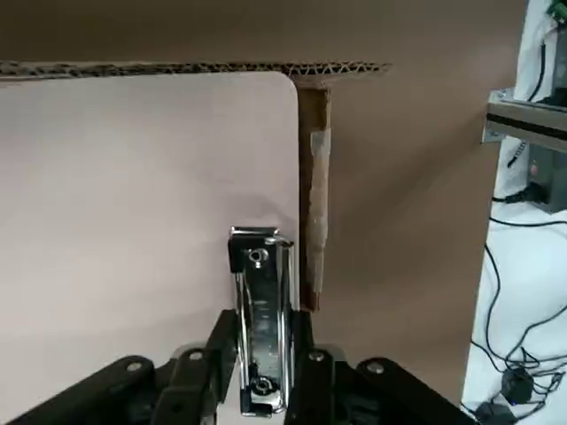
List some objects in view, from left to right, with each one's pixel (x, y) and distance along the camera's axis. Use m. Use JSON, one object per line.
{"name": "white board", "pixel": [120, 197], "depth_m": 0.188}
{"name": "brown cardboard box", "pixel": [412, 176], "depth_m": 0.528}
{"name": "black power adapter", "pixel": [517, 385], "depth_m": 0.775}

